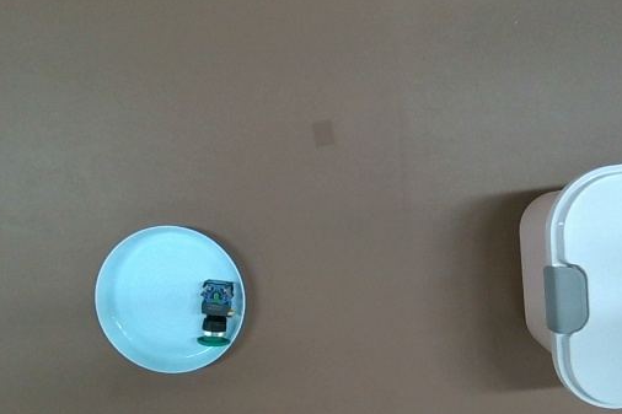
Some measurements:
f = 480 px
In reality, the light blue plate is 18 centimeters wide.
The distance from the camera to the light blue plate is 60 centimeters.
